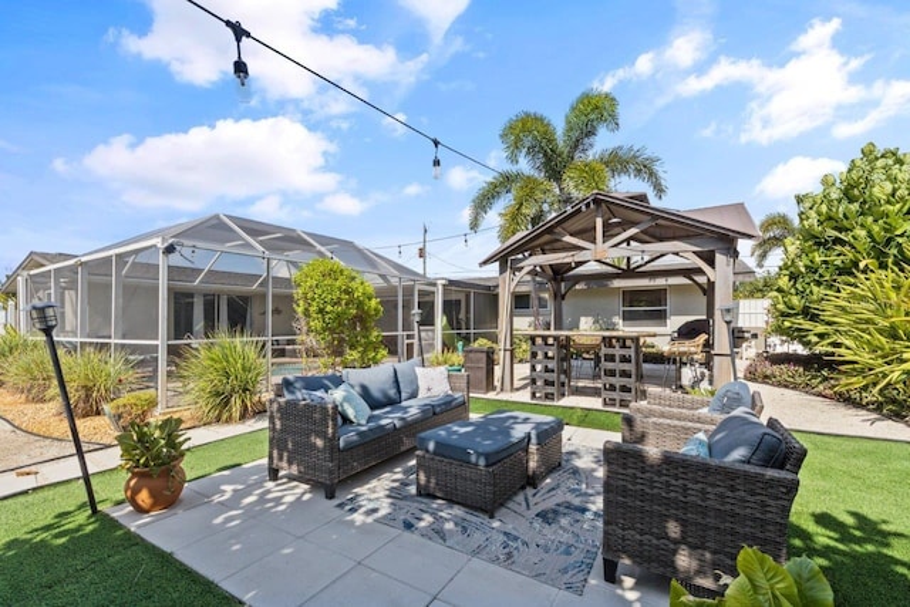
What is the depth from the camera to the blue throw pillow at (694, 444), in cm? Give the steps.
Opposite edges: (679, 451), (709, 451)
Actual size across the view: about 20.0 cm
Size in pixels = 709 - 679 = 30 px
Focal length: about 420 px
Distance from the camera = focal length * actual size / size in pixels = 420 * 20.0 / 30 = 280.0 cm
